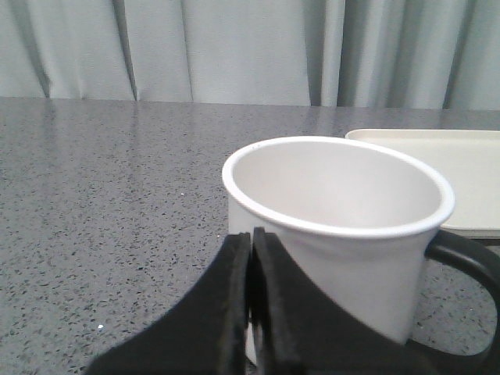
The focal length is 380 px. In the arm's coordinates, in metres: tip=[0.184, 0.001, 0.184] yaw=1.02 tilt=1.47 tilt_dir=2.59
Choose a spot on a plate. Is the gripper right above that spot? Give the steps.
Plate: pixel (462, 176)
Going straight down, the gripper lands: below the image
Offset right in the image ≈ 0.212 m
Offset up in the image ≈ 0.243 m
Image right, in the arm's axes = (cos(yaw), sin(yaw)) = (cos(1.02), sin(1.02)) = (0.523, 0.852)
Image up, in the arm's axes = (-sin(yaw), cos(yaw)) = (-0.852, 0.523)
Move = offset right · image right + offset up · image up = 0.212 · (0.523, 0.852) + 0.243 · (-0.852, 0.523) = (-0.096, 0.308) m
Goal = tip + move = (0.184, 0.001) + (-0.096, 0.308) = (0.088, 0.309) m
Length of the move = √((-0.096)² + 0.308²) = 0.323 m
Lined up (within 0.02 m)? 0.323 ≥ 0.02, so no
